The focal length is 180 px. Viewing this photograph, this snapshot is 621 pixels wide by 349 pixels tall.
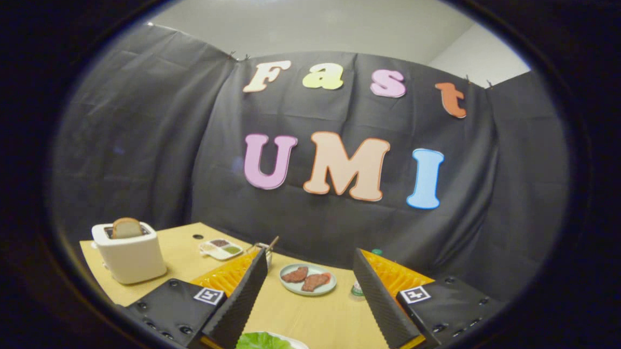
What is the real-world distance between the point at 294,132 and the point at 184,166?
0.718 m

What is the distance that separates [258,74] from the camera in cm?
95.0

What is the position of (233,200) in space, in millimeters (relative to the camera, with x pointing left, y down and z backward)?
(422, 158, -889)

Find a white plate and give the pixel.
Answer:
(297, 343)

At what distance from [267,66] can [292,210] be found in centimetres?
105.2

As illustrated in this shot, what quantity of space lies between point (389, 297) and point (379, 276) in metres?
0.027

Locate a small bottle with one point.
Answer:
(358, 290)

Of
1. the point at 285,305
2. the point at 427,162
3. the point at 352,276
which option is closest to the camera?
the point at 285,305

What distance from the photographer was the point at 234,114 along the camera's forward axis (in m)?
0.932

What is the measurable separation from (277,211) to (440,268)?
0.892m

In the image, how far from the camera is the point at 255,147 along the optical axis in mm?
869

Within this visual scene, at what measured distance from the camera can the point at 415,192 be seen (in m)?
0.665

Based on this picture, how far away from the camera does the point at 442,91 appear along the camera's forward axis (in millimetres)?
652

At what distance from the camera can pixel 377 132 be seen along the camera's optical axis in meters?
0.730

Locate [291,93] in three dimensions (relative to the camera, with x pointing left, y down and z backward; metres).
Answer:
(0.102, -0.502, -0.857)

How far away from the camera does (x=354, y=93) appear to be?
772 mm

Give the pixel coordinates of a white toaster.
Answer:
[131, 256]

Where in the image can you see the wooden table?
(322,317)

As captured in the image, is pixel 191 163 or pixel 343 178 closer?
pixel 343 178

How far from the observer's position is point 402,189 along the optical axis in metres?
0.682

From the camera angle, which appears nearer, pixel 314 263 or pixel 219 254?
pixel 219 254

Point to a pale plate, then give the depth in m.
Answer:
(290, 288), 0.439 m
